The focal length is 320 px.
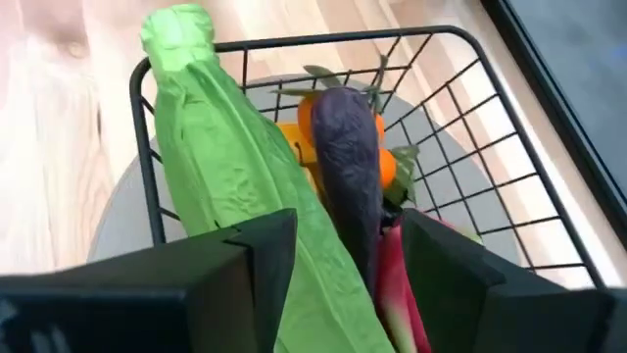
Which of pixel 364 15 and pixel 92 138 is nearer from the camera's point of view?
pixel 92 138

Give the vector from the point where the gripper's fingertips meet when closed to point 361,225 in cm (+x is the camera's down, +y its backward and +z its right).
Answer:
(0.9, -7.6, 1.8)

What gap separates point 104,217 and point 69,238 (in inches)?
1.07

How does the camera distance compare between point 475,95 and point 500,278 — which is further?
point 475,95

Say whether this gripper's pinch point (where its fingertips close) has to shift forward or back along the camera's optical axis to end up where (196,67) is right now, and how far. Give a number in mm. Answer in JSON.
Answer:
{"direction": "forward", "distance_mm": 35}

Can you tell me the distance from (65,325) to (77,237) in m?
0.252

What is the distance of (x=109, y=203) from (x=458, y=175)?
0.342m

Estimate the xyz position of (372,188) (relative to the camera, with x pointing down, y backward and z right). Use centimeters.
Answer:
(0.7, -18.4, 3.5)

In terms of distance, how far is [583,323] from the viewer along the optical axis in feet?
0.123

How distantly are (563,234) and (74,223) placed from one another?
1.594ft

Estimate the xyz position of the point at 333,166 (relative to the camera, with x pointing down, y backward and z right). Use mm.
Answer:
(-6, -180, 12)

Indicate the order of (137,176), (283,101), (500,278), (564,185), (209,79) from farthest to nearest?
(564,185)
(283,101)
(137,176)
(209,79)
(500,278)

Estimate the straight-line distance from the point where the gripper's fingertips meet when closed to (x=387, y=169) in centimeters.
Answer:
13.0

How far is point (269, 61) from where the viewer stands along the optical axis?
1.136ft

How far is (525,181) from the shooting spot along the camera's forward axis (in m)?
0.375

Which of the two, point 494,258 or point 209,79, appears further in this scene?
point 209,79

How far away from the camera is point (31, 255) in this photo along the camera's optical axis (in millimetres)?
227

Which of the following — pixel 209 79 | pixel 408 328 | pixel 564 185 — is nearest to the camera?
pixel 209 79

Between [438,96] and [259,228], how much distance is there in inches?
14.44

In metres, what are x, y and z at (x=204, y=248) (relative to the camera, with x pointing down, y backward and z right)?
(0.014, -0.061, -0.021)

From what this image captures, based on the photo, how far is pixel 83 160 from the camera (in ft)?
0.853

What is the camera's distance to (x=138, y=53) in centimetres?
31.0

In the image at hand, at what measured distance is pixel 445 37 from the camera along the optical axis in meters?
0.431

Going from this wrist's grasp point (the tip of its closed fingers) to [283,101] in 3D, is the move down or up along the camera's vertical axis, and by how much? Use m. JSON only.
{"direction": "up", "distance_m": 0.096}

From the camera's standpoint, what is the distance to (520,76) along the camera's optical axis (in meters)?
0.438

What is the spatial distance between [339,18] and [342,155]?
11.40 inches

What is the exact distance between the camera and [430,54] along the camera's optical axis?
1.359 ft
